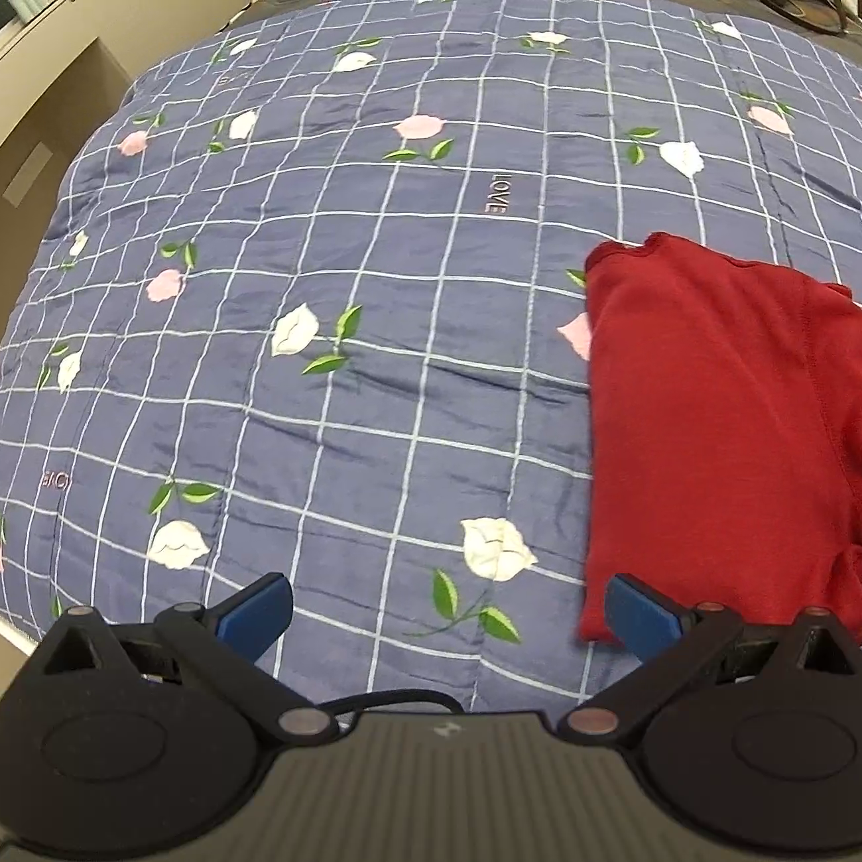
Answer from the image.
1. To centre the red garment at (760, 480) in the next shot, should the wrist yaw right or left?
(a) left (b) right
b
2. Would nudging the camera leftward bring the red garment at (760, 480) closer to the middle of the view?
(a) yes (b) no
b
